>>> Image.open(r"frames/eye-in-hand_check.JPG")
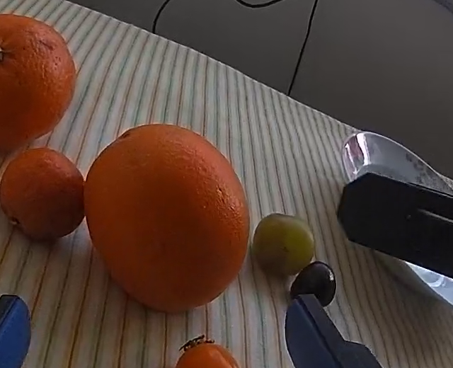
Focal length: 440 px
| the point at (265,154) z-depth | 30.8 cm |
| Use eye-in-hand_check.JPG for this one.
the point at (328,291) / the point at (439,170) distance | 63.0 cm |
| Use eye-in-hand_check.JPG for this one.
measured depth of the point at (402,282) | 28.3 cm |
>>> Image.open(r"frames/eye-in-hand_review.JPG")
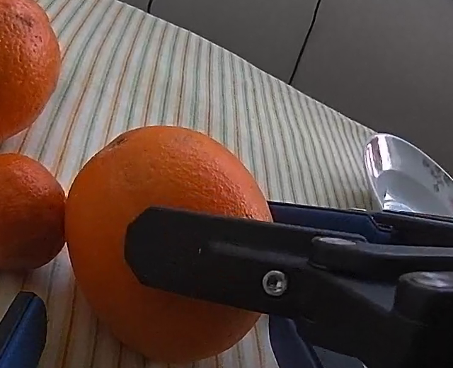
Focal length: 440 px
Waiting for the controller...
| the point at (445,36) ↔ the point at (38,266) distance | 61.1 cm |
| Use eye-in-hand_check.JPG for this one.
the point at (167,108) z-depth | 29.2 cm |
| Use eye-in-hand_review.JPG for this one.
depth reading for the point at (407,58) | 57.1 cm |
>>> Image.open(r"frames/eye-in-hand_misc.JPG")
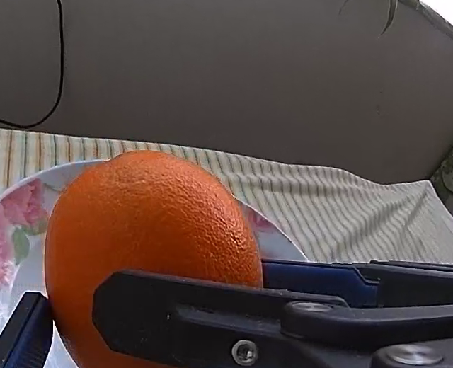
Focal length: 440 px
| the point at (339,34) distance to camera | 55.0 cm |
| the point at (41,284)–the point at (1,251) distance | 2.4 cm |
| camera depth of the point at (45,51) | 42.9 cm |
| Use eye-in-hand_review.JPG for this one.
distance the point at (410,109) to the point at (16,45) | 61.4 cm |
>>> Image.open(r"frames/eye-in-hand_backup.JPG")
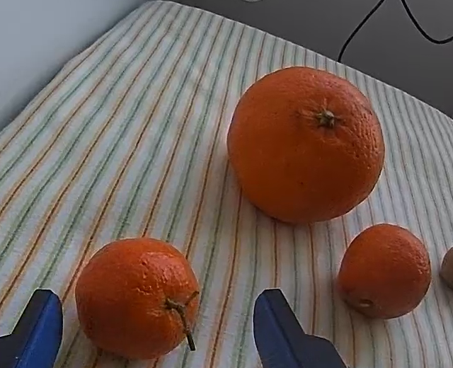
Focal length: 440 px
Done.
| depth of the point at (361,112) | 18.1 cm |
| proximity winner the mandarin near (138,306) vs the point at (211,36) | the mandarin near (138,306) |
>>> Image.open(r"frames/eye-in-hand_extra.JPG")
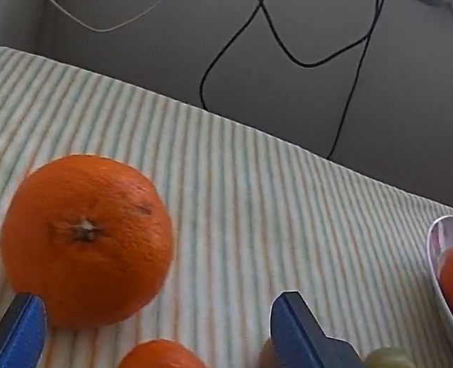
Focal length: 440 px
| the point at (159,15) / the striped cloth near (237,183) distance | 29.1 cm |
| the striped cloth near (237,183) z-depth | 29.2 cm |
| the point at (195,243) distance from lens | 23.9 cm |
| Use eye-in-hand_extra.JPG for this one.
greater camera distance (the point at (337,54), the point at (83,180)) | the point at (337,54) |
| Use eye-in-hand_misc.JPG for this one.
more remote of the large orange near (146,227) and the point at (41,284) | the point at (41,284) |
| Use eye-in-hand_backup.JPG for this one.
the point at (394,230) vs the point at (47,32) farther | the point at (47,32) |
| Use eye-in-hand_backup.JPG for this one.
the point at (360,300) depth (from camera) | 16.2 cm |
